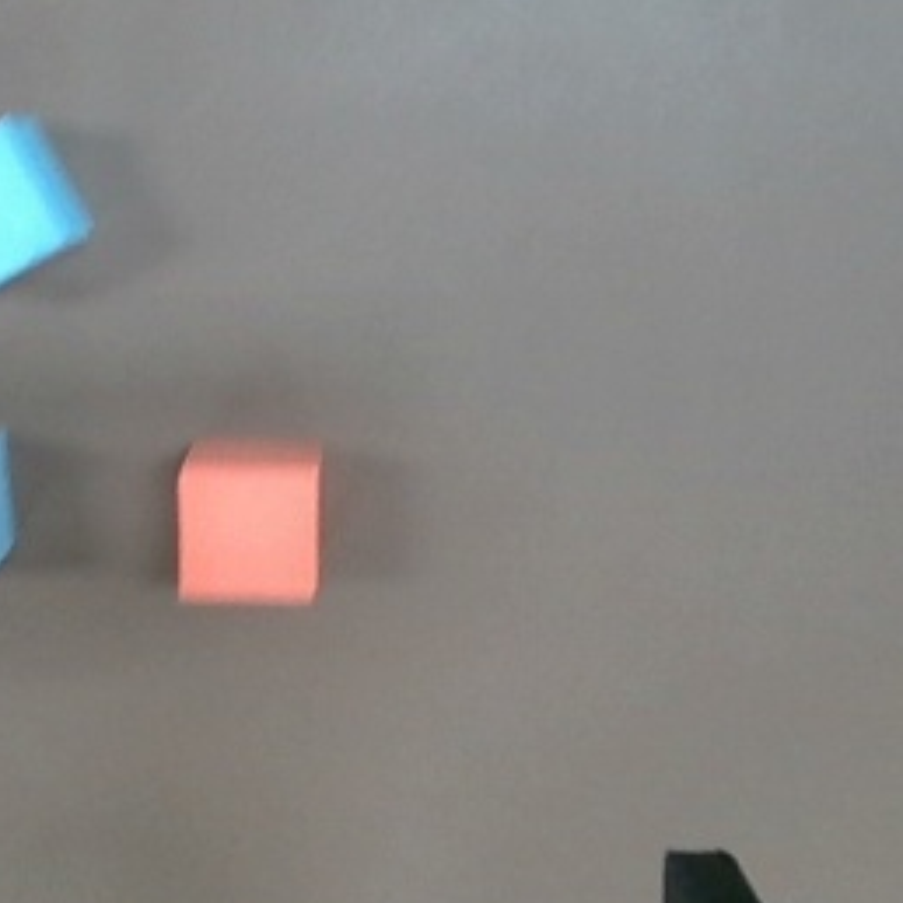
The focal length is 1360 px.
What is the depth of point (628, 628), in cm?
68.3
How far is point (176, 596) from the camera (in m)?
0.680
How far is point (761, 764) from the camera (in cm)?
69.5
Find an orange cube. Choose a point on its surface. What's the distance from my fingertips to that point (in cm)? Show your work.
Where the fingertips would meet: pixel (265, 880), depth ≈ 16.4 cm
Orange cube: pixel (250, 495), depth ≈ 61.0 cm
Ahead = object depth - fingertip depth = 61.0 - 16.4 = 44.6 cm
Right of the fingertips ≈ -3.6 cm
Down from the fingertips ≈ -1.1 cm
Total distance = √(ahead² + right² + down²) = √(44.6² + (-3.6)² + (-1.1)²) = 44.8 cm
